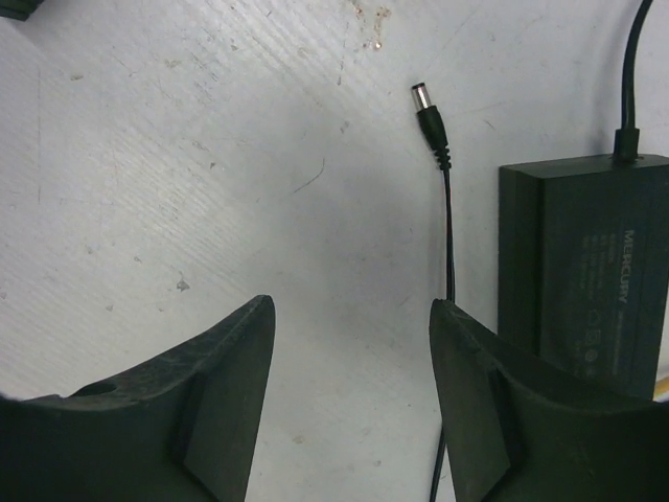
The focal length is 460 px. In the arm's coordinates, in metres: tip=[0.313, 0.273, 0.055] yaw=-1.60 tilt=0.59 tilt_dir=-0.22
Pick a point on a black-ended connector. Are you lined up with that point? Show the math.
Black-ended connector: at (427, 110)
Where the gripper would land: (338, 260)
Offset right in the picture ≈ 0.034 m
Offset up in the picture ≈ 0.062 m
Picture right, in the arm's axes = (cos(yaw), sin(yaw)) = (cos(-1.60), sin(-1.60)) = (-0.029, -1.000)
Picture up, in the arm's axes = (-sin(yaw), cos(yaw)) = (1.000, -0.029)
Move = offset right × picture right + offset up × picture up = 0.034 × (-0.029, -1.000) + 0.062 × (1.000, -0.029) = (0.061, -0.036) m
Goal = tip + move = (0.313, 0.273) + (0.061, -0.036) = (0.374, 0.237) m
Length of the move = √(0.061² + (-0.036)²) = 0.071 m
Lined up (within 0.02 m)? 0.071 ≥ 0.02, so no
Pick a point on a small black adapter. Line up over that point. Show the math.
Small black adapter: at (586, 206)
Where the gripper would land: (338, 260)
Offset right in the picture ≈ 0.086 m
Offset up in the picture ≈ 0.029 m
Picture right, in the arm's axes = (cos(yaw), sin(yaw)) = (cos(-1.60), sin(-1.60)) = (-0.029, -1.000)
Picture up, in the arm's axes = (-sin(yaw), cos(yaw)) = (1.000, -0.029)
Move = offset right × picture right + offset up × picture up = 0.086 × (-0.029, -1.000) + 0.029 × (1.000, -0.029) = (0.027, -0.087) m
Goal = tip + move = (0.313, 0.273) + (0.027, -0.087) = (0.340, 0.186) m
Length of the move = √(0.027² + (-0.087)²) = 0.091 m
Lined up to begin with (within 0.02 m)? 0.091 ≥ 0.02, so no
